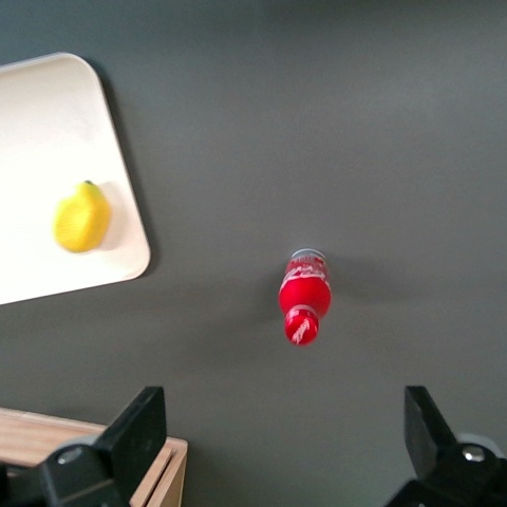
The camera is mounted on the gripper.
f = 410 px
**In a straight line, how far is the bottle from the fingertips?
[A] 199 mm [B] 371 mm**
[A] 199 mm

